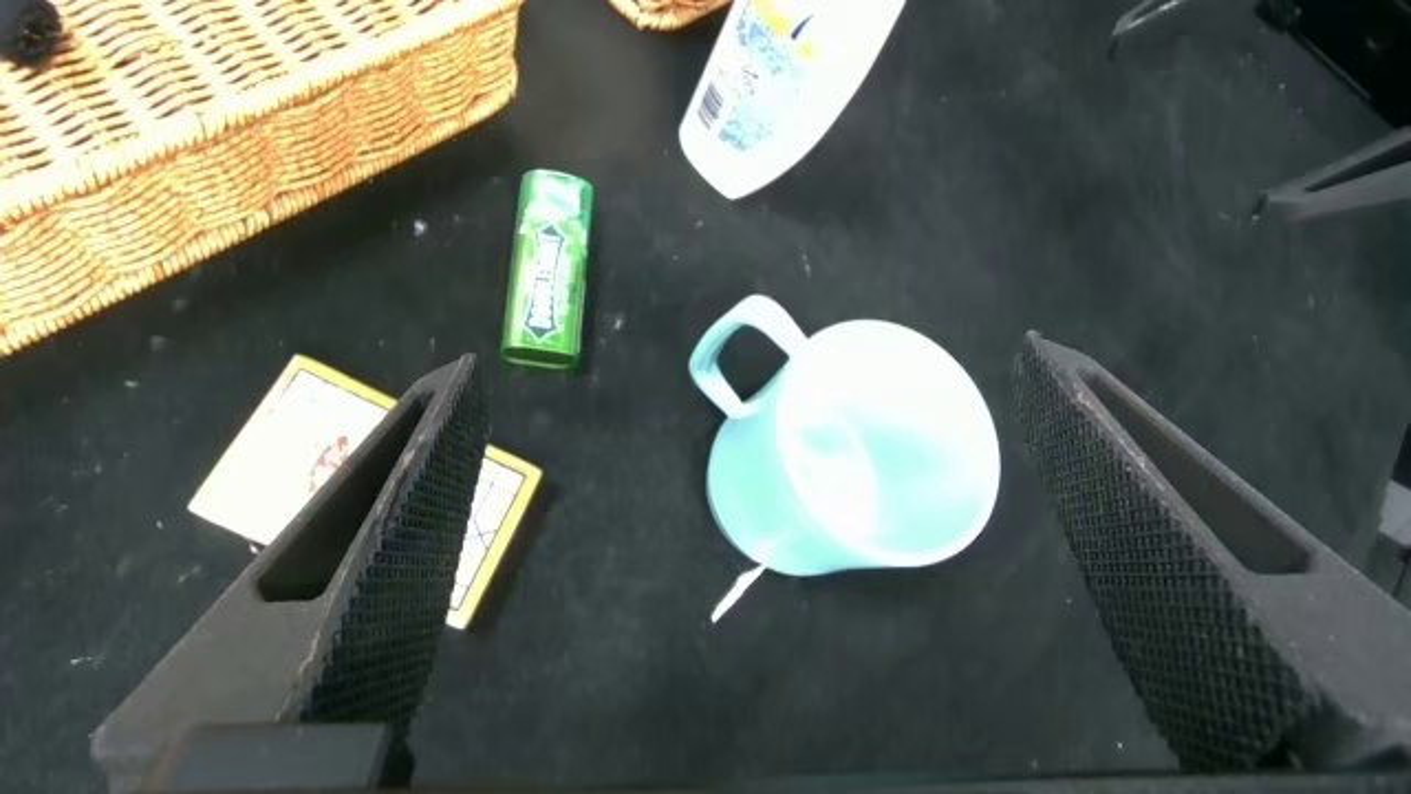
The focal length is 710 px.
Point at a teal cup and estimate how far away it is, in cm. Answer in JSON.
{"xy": [854, 453], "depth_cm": 28.0}
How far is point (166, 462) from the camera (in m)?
0.243
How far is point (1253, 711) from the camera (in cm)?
7.0
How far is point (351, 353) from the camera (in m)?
0.272
